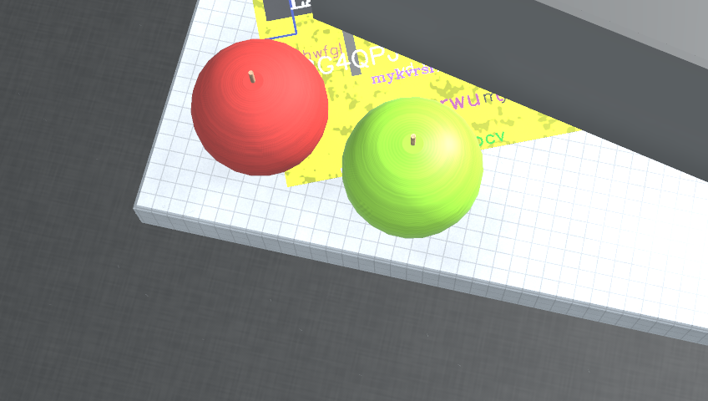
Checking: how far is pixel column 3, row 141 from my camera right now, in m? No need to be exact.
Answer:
1.6 metres, roughly.
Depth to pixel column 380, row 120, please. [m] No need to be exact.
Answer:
Estimated at 0.6 metres.
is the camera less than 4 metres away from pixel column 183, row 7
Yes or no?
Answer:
Yes.
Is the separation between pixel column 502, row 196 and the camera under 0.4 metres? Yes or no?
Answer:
No.
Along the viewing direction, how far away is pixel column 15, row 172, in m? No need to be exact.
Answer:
Approximately 1.6 metres.
